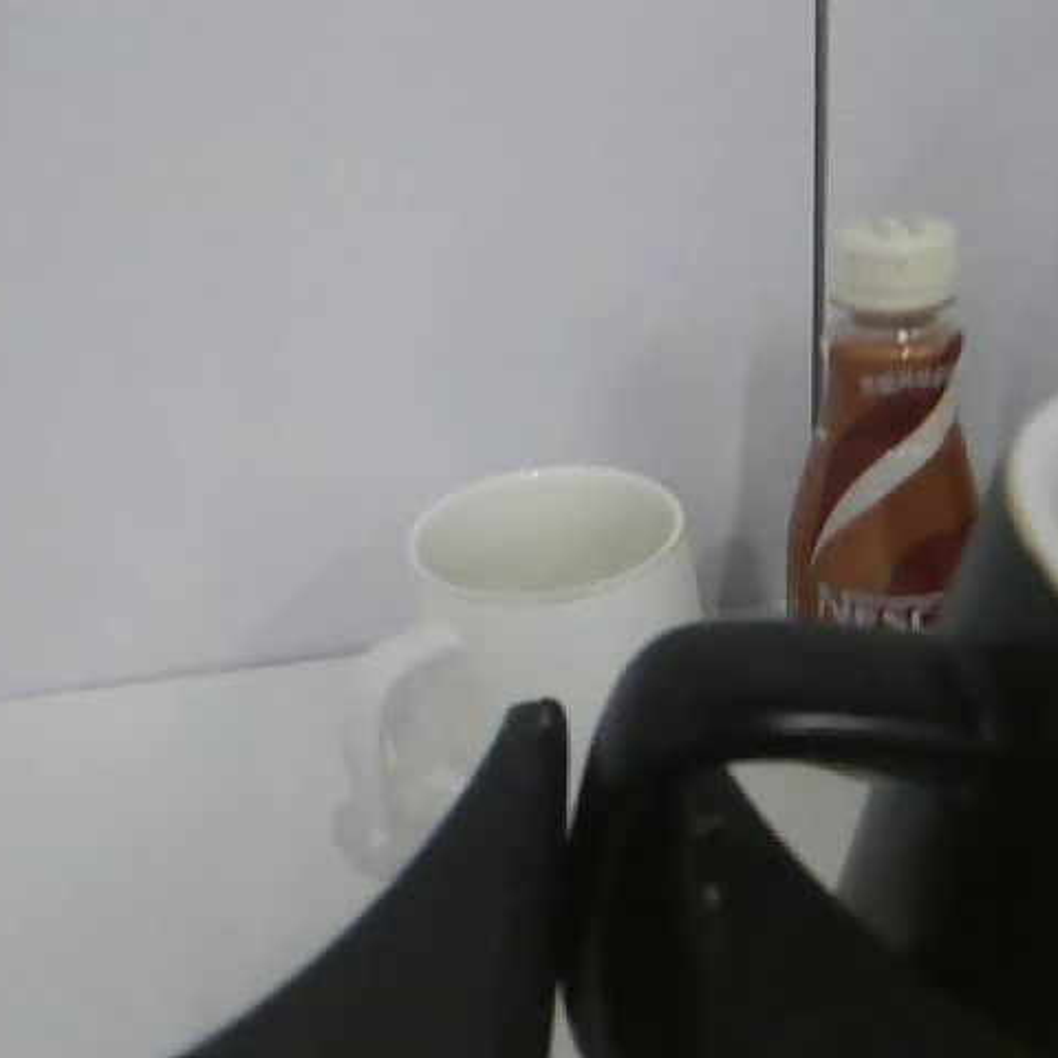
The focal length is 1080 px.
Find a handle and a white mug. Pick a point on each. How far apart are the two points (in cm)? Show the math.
Handle: pixel (884, 704), depth ≈ 8.5 cm
White mug: pixel (552, 571), depth ≈ 34.9 cm
Difference across the image ≈ 3.2 cm
Depth difference = 34.9 - 8.5 = 26.4 cm
Total distance = √(difference across the image² + depth difference²) = √(3.2² + 26.4²) = 26.6 cm
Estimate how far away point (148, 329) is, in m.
0.364
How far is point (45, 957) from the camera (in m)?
0.297
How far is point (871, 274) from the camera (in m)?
0.289
